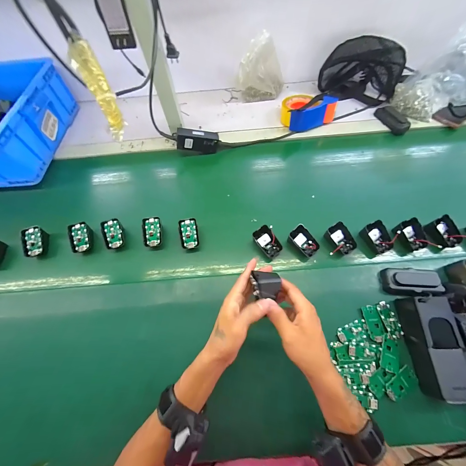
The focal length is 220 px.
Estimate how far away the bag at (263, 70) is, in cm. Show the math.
Endpoints: (259, 35), (274, 99)
Real size ≈ 21.0 cm
Size in the image = √((274 - 259)² + (99 - 35)²) = 66 px
Depth = focal length · real size / size in the image = 220 · 21.0 / 66 = 70.0 cm
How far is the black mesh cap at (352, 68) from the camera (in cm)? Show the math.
Endpoints: (298, 110), (403, 48)
Real size ≈ 38.0 cm
Size in the image = √((403 - 298)² + (110 - 48)²) = 122 px
Depth = focal length · real size / size in the image = 220 · 38.0 / 122 = 68.5 cm
